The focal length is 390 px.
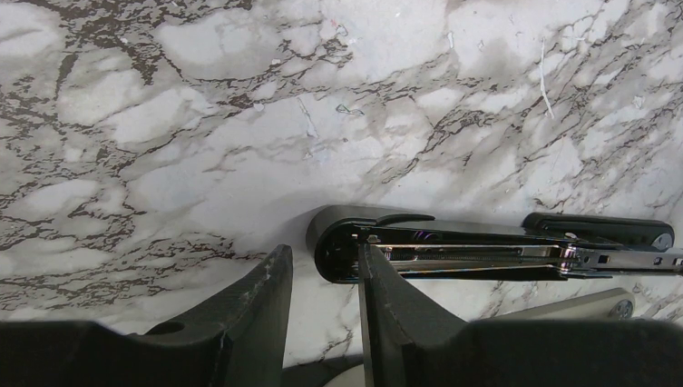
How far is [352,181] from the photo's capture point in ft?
0.568

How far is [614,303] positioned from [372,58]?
25.6 cm

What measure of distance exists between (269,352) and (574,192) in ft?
0.709

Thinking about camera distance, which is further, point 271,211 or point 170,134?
point 271,211

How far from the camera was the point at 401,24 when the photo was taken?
0.162 meters

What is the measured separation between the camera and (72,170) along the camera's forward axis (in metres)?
0.130

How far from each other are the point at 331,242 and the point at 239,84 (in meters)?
0.070

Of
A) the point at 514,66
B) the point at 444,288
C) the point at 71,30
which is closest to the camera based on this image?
the point at 71,30

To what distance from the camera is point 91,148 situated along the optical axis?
0.131 m

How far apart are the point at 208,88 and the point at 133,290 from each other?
0.081m

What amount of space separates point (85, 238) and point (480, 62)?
0.585 feet

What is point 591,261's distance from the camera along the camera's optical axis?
0.214 m

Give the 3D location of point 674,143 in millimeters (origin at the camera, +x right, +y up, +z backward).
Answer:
(227, 34, -263)

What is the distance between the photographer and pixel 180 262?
0.153m

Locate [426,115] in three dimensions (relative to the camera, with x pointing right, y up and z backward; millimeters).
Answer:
(39, 35, -179)

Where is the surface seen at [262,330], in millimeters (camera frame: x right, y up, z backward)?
(-17, -30, -86)

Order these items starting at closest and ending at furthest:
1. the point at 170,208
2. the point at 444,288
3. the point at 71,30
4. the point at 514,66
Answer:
the point at 71,30
the point at 170,208
the point at 514,66
the point at 444,288

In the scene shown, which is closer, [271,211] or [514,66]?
[271,211]

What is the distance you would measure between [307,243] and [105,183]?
0.079 metres

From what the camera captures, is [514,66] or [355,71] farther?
[514,66]

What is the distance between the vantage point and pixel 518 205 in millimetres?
219

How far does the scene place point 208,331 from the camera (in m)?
0.068

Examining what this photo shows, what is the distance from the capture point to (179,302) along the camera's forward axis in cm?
15.6
